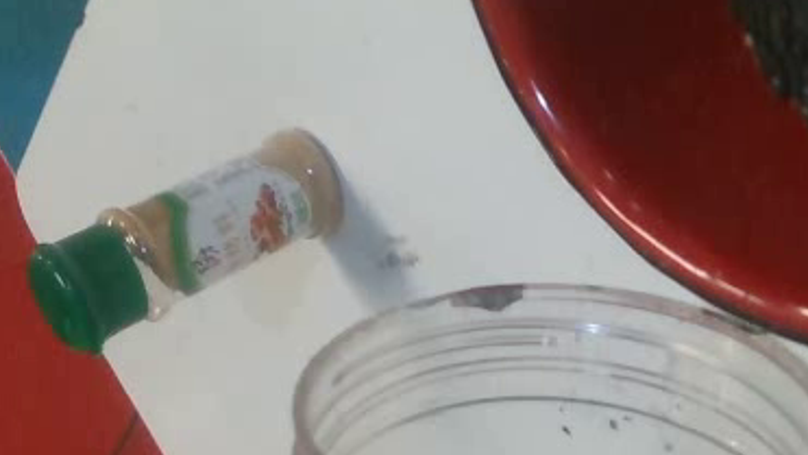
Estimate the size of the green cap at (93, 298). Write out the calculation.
True size ≈ 3.2 cm
Edge pixels: (65, 237), (110, 334)
Size in pixels = √((110 - 65)² + (334 - 237)²) = 107 px
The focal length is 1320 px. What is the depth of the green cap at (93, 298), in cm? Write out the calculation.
Depth = focal length × true size / size in pixels = 1320 × 3.2 / 107 = 39.5 cm
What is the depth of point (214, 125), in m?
0.479
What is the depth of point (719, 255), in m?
0.233
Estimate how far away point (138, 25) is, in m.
0.491
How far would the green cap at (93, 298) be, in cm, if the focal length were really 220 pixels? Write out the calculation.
Depth = focal length × true size / size in pixels = 220 × 3.2 / 107 = 6.6 cm
